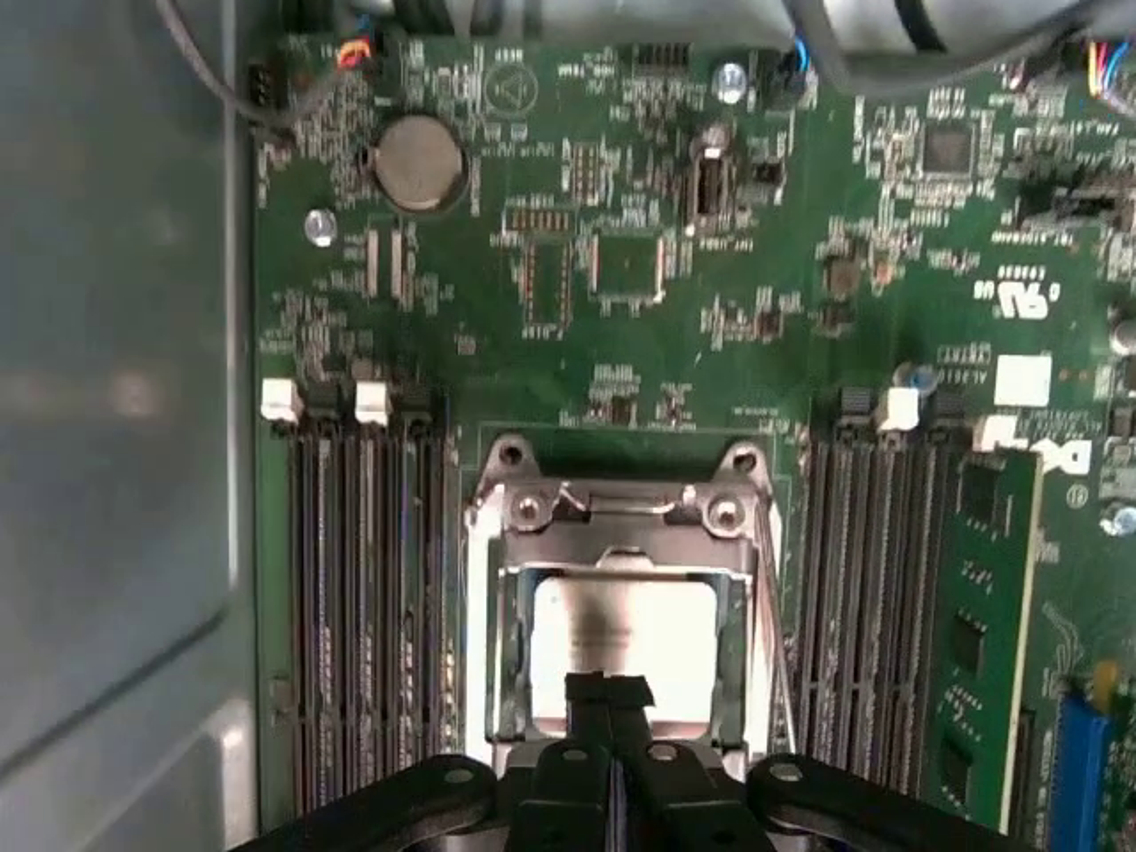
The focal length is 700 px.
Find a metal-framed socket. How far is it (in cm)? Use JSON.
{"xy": [618, 510], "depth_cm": 16.7}
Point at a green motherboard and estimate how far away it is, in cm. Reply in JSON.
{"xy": [622, 267], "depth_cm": 16.8}
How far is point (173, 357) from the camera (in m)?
0.142
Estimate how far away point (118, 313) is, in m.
0.124
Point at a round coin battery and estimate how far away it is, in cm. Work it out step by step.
Pixel: (418, 164)
Edge pixels: (397, 121), (441, 208)
Apparent size = √((441 - 397)² + (208 - 121)²) = 97 px
True size ≈ 2.2 cm
Depth = focal length · true size / apparent size = 700 · 2.2 / 97 = 15.9 cm
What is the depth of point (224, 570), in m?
0.165
